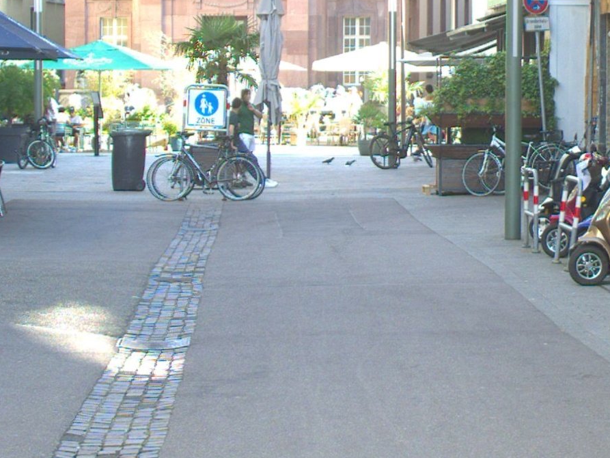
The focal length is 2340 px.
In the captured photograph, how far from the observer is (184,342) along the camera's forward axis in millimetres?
16636

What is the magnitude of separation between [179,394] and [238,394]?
0.44 meters

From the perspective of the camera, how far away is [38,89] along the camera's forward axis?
173ft

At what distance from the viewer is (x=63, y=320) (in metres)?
17.4

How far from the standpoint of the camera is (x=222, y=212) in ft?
111

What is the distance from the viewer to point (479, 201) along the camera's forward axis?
3431cm

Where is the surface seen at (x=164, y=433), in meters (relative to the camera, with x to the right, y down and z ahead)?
(-0.70, 1.02, 11.79)

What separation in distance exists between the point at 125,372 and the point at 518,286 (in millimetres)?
5839

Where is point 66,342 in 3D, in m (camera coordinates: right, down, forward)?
(-1.63, 0.77, 16.07)

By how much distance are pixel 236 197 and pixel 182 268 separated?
575 inches

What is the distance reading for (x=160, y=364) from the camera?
15310 millimetres

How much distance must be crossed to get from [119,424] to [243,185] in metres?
24.6

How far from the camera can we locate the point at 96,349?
15767 millimetres

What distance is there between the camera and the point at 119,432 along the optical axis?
38.6 ft

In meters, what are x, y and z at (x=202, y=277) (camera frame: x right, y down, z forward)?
(-0.94, 0.43, 21.44)

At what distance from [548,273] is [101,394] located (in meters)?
8.73

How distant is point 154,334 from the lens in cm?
1704
